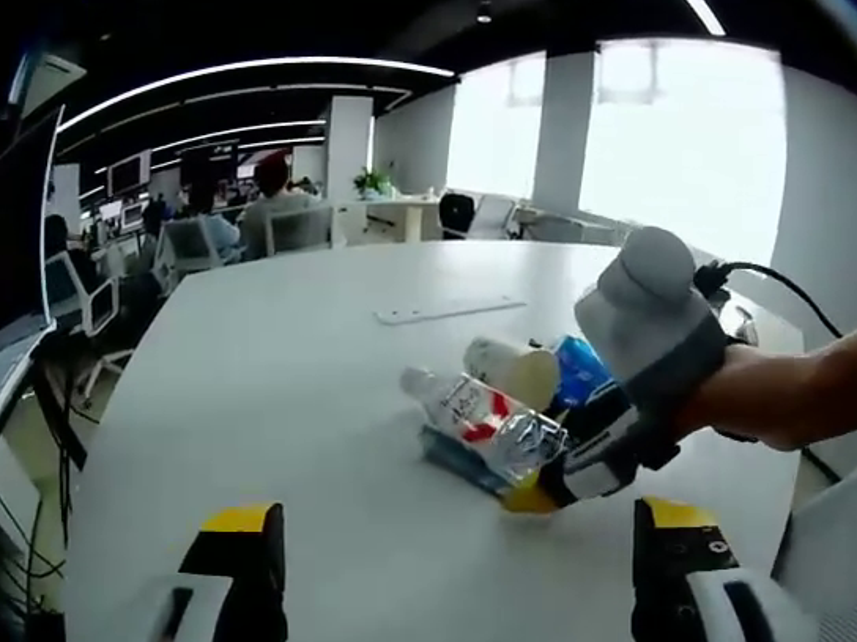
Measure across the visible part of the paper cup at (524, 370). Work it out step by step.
Actual size ≈ 9.7 cm
Endpoints: (472, 342), (556, 388)
Size in pixels = √((556 - 472)² + (388 - 342)²) = 96 px
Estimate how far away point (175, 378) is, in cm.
33.7
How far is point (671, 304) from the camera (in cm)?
12.8
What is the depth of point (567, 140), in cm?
246.7
